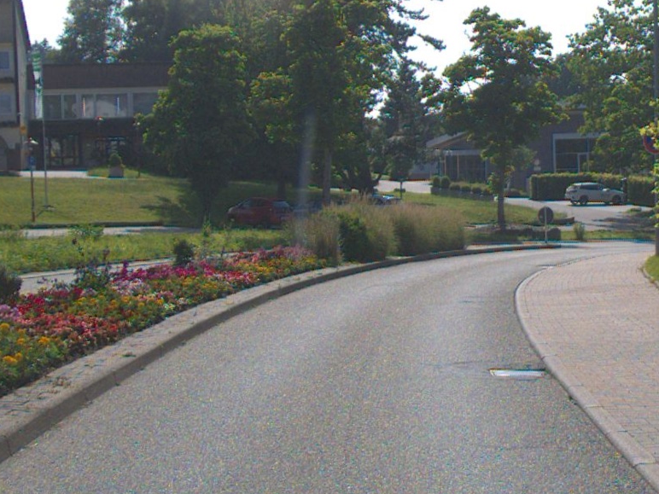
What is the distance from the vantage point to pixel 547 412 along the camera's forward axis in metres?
9.63

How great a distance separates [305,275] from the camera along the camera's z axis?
2506 centimetres

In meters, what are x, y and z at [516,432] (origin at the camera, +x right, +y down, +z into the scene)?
(1.21, 1.14, 8.86)

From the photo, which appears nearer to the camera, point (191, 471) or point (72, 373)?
point (191, 471)

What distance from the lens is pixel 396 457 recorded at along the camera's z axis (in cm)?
797

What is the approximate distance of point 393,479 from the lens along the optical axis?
749 cm

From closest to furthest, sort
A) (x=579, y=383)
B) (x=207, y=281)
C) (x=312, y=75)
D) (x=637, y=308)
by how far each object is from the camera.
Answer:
(x=579, y=383), (x=637, y=308), (x=207, y=281), (x=312, y=75)

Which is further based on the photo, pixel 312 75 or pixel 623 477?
pixel 312 75

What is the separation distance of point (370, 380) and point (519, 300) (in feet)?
29.4

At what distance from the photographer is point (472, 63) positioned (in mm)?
57844

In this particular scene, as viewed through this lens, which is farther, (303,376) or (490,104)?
(490,104)

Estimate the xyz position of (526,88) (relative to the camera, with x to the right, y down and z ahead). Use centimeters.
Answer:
(830, -640, 5779)

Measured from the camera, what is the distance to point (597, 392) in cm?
1029

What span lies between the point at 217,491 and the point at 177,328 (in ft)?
25.2

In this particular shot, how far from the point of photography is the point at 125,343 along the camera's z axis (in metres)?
13.3

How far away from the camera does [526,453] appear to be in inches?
317

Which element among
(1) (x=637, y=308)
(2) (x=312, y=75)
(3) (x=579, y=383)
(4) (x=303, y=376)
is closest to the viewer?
(3) (x=579, y=383)

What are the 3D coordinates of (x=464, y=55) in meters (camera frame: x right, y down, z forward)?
(5.70, -7.67, 57.69)

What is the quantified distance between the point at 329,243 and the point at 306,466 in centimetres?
2031

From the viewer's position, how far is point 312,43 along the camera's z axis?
45.7 metres

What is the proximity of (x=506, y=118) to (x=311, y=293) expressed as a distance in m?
39.3

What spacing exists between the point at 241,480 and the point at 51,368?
385 centimetres

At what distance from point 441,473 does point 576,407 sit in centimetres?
240
